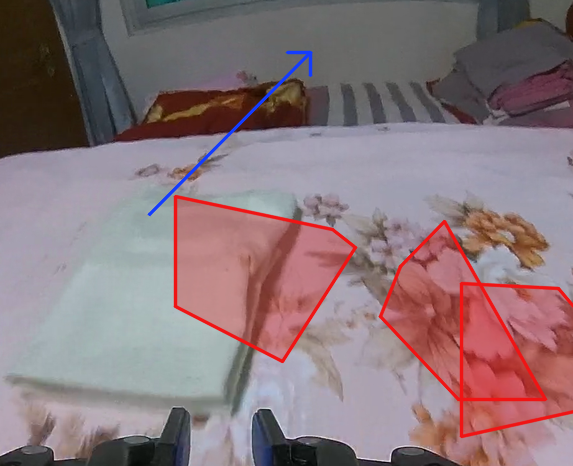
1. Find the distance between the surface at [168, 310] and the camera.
353 mm
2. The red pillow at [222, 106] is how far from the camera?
1487 mm
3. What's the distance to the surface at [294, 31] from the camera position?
1868 mm
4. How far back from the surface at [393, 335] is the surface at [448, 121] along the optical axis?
1146 mm
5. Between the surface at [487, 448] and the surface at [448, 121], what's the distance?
1394 mm
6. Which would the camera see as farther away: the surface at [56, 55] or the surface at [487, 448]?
The surface at [56, 55]
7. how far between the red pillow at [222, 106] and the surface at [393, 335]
1308 mm
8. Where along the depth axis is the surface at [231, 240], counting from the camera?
431 mm
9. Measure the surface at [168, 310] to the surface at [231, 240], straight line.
104 mm
